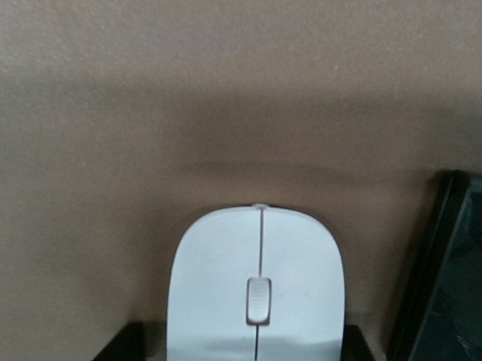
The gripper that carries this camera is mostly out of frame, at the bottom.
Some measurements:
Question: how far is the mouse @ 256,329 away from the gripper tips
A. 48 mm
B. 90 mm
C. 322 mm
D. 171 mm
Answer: A

